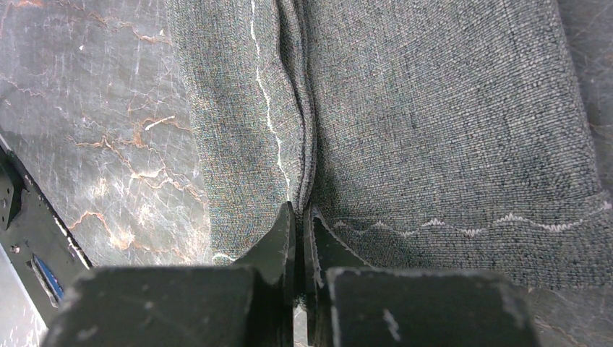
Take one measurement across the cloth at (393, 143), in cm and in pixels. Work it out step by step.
Physical size ≈ 17.0 cm
Edges: (198, 143), (592, 143)
Size in pixels = 592 − 198 = 394 px
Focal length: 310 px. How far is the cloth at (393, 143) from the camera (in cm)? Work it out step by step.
Depth = focal length × physical size / size in pixels = 310 × 17.0 / 394 = 13.4 cm
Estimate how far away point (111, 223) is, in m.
0.254
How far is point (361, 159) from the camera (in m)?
0.139
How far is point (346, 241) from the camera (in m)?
0.145
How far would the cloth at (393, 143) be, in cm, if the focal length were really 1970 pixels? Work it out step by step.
Depth = focal length × physical size / size in pixels = 1970 × 17.0 / 394 = 85.0 cm
